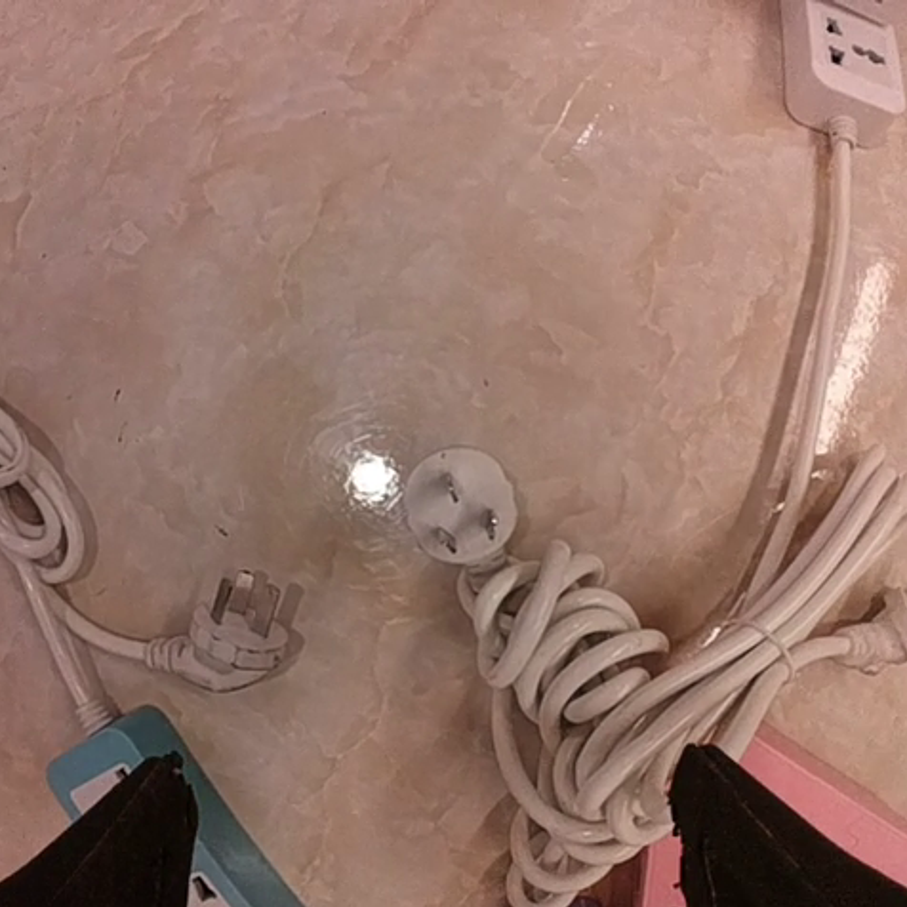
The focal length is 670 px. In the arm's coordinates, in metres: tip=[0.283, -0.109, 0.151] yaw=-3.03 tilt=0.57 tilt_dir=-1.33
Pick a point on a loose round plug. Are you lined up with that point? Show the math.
Loose round plug: pixel (458, 511)
Where the gripper would land: (460, 642)
Offset right in the picture ≈ 0.001 m
Offset up in the picture ≈ 0.046 m
Picture right, in the arm's axes = (cos(yaw), sin(yaw)) = (cos(-3.03), sin(-3.03)) = (-0.994, -0.111)
Picture up, in the arm's axes = (-sin(yaw), cos(yaw)) = (0.111, -0.994)
Move = offset right * picture right + offset up * picture up = 0.001 * (-0.994, -0.111) + 0.046 * (0.111, -0.994) = (0.004, -0.046) m
New position = tip + move = (0.283, -0.109) + (0.004, -0.046) = (0.287, -0.155) m
Length of the move = sqrt(0.004^2 + (-0.046)^2) = 0.046 m
Lined up (within 0.02 m)? 0.046 >= 0.02, so no
